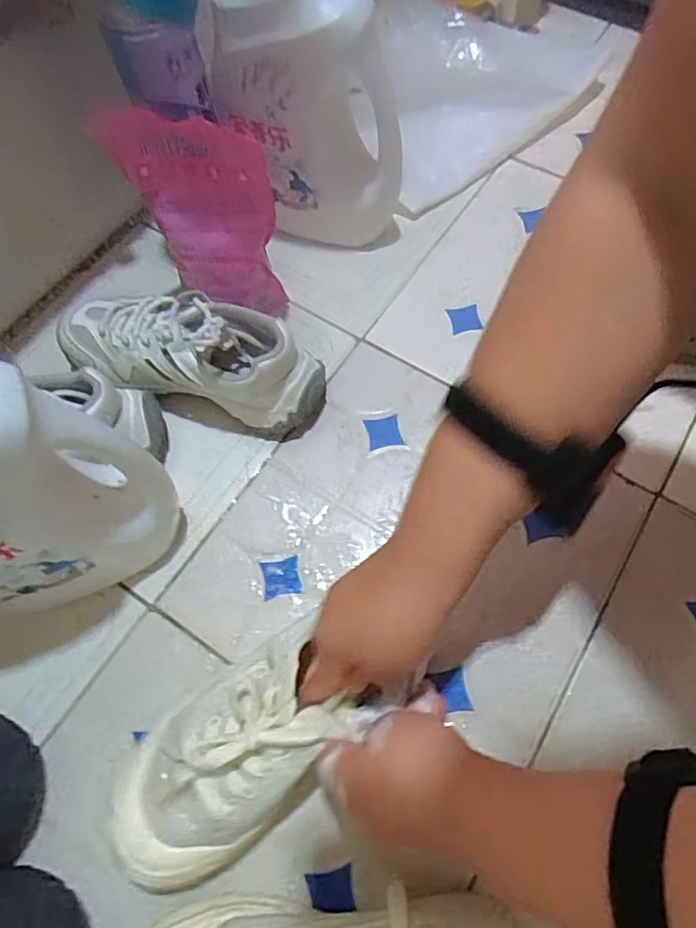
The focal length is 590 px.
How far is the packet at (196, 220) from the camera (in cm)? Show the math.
Edge pixels: (145, 108), (273, 317)
Physical span across the view ≈ 20.9 cm
Apparent span = √((273 - 145)² + (317 - 108)²) = 245 px
Depth = focal length · physical span / apparent span = 590 · 20.9 / 245 = 50.3 cm
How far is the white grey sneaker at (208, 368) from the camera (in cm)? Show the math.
Edge pixels: (65, 314), (323, 404)
Physical span across the view ≈ 24.2 cm
Apparent span = √((323 - 65)² + (404 - 314)²) = 273 px
Depth = focal length · physical span / apparent span = 590 · 24.2 / 273 = 52.3 cm
